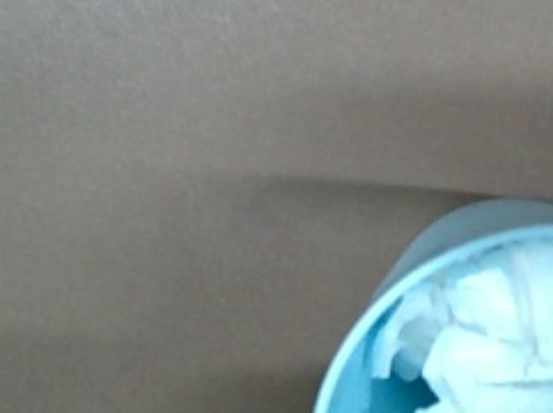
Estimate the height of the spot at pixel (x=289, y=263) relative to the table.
0.0 cm
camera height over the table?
20.9 cm
